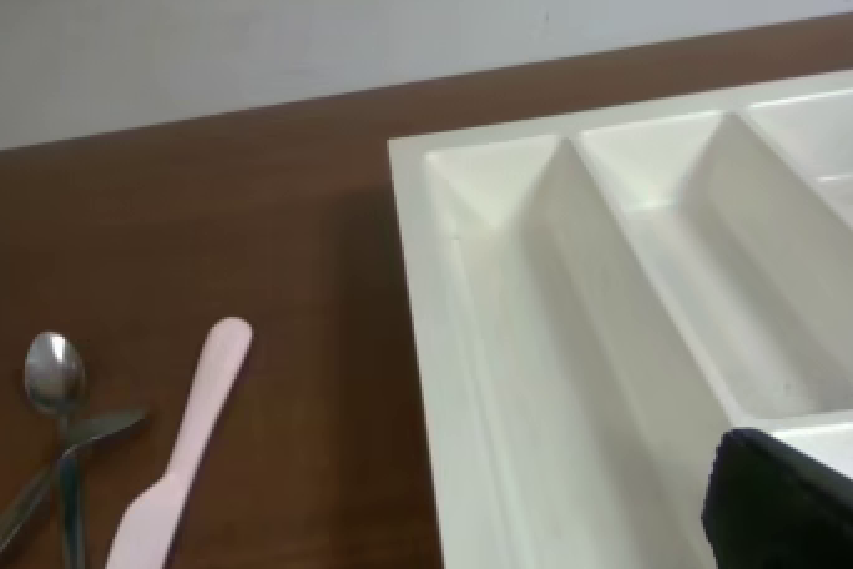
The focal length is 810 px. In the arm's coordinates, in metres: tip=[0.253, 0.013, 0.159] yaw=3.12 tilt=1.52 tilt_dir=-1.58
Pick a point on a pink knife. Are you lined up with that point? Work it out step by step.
Pink knife: pixel (143, 537)
Where the gripper would land if lowered straight down: below the picture
Gap right in the picture ≈ -0.099 m
Gap up in the picture ≈ 0.133 m
Picture right, in the arm's axes = (cos(yaw), sin(yaw)) = (cos(3.12), sin(3.12)) = (-1.000, 0.022)
Picture up, in the arm's axes = (-sin(yaw), cos(yaw)) = (-0.022, -1.000)
Move = gap right × picture right + gap up × picture up = -0.099 × (-1.000, 0.022) + 0.133 × (-0.022, -1.000) = (0.096, -0.135) m
Goal = tip + move = (0.253, 0.013) + (0.096, -0.135) = (0.349, -0.122) m
Length of the move = √(0.096² + (-0.135)²) = 0.166 m
Lined up (within 0.02 m)? 0.166 ≥ 0.02, so no
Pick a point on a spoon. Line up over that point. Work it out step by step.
Spoon: pixel (56, 368)
Where the gripper would land if lowered straight down: below the picture
Gap right in the picture ≈ -0.153 m
Gap up in the picture ≈ 0.216 m
Picture right, in the arm's axes = (cos(yaw), sin(yaw)) = (cos(3.12), sin(3.12)) = (-1.000, 0.022)
Picture up, in the arm's axes = (-sin(yaw), cos(yaw)) = (-0.022, -1.000)
Move = gap right × picture right + gap up × picture up = -0.153 × (-1.000, 0.022) + 0.216 × (-0.022, -1.000) = (0.148, -0.219) m
Goal = tip + move = (0.253, 0.013) + (0.148, -0.219) = (0.401, -0.206) m
Length of the move = √(0.148² + (-0.219)²) = 0.264 m
Lined up already (within 0.02 m)? 0.264 ≥ 0.02, so no
